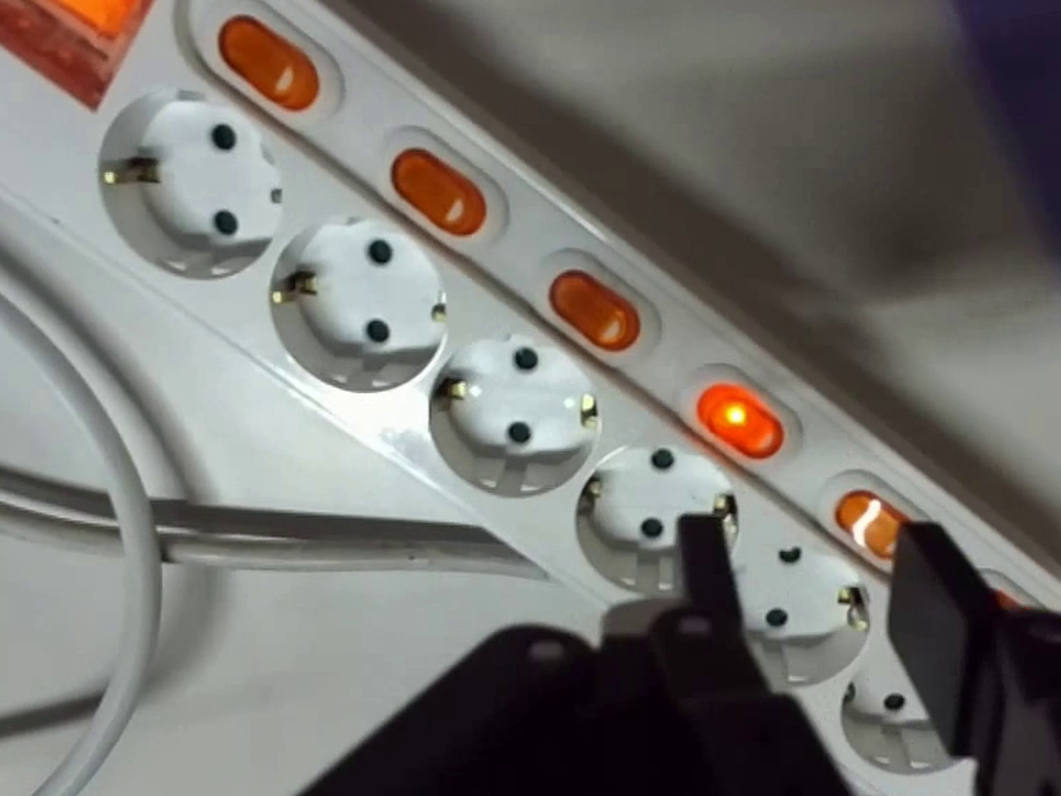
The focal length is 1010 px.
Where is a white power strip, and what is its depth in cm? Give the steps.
Position in the image: (304, 206)
Opposite edges: (368, 444), (552, 180)
Apparent size = sqrt((552 - 368)^2 + (444 - 180)^2) = 322 px
Actual size: about 7.4 cm
Depth = focal length * actual size / apparent size = 1010 * 7.4 / 322 = 23.2 cm
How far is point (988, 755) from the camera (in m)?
0.13
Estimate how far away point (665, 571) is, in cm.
25.1
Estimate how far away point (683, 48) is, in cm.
24.0
